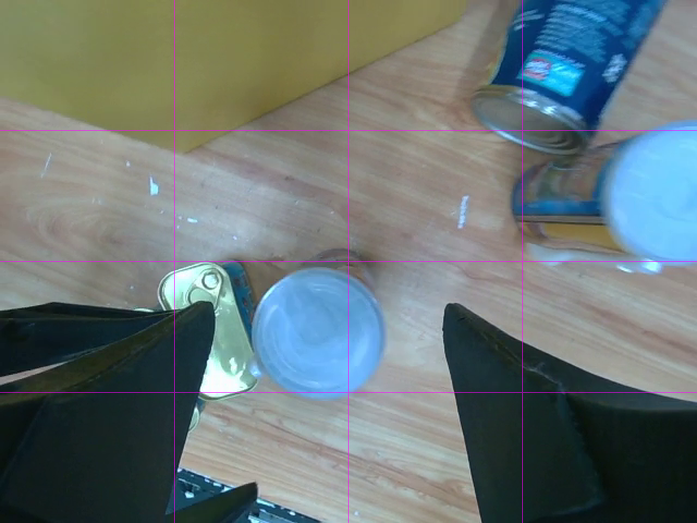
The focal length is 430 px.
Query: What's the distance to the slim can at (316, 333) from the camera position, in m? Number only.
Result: 0.207
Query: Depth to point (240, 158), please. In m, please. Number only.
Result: 0.342
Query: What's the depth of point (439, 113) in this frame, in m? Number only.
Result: 0.331
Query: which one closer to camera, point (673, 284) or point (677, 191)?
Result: point (677, 191)
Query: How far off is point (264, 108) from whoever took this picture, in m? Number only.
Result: 0.320
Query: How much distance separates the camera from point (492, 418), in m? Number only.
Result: 0.101
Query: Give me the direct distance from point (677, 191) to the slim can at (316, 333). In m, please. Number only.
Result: 0.181
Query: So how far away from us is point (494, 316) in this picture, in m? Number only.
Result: 0.345
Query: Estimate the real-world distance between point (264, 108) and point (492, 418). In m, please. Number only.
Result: 0.284
